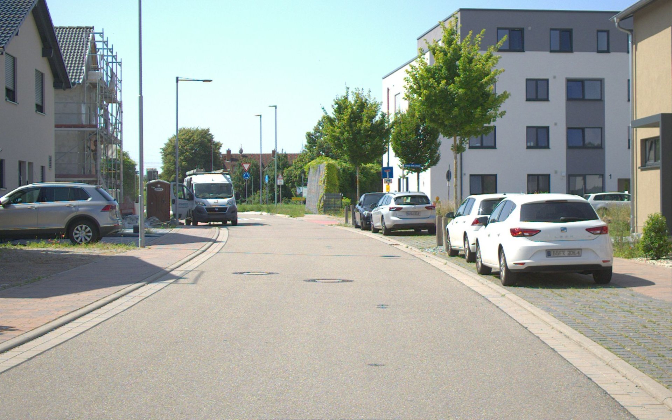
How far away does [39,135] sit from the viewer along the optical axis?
38.1m

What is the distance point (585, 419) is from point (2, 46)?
27242 mm

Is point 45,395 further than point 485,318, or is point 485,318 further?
point 485,318

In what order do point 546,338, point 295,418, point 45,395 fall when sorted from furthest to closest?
1. point 546,338
2. point 45,395
3. point 295,418

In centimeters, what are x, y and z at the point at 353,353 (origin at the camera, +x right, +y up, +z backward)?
(19, -139, -1136)

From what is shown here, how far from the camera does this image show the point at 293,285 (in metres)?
19.3

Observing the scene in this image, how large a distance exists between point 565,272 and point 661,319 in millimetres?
4322

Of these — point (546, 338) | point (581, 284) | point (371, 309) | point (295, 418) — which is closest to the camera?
point (295, 418)

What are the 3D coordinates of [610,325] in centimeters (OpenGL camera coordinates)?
(316, -136, -1370)

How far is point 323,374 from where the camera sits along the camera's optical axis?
10056 mm

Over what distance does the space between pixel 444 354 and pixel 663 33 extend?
22337mm

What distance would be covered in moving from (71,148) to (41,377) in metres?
40.9

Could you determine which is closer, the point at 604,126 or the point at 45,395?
the point at 45,395

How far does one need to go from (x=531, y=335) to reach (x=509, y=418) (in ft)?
16.1

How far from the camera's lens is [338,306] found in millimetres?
15953

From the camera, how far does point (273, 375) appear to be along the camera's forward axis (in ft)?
32.5

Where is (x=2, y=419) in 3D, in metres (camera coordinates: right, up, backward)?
(-2.16, -1.38, -7.82)

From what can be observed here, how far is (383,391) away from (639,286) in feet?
34.3

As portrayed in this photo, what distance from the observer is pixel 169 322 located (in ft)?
44.5

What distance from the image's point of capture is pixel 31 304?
15036mm

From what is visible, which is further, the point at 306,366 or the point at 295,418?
the point at 306,366

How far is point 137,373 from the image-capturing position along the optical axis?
32.5ft

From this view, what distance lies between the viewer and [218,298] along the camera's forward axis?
654 inches
